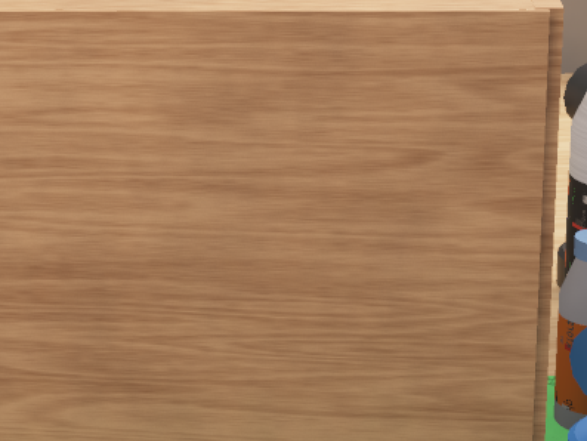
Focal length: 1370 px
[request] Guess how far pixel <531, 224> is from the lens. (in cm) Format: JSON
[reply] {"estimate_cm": 73.2}
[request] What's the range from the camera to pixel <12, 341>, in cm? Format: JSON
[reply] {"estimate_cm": 78.7}
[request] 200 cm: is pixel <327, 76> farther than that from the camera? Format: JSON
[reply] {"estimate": false}
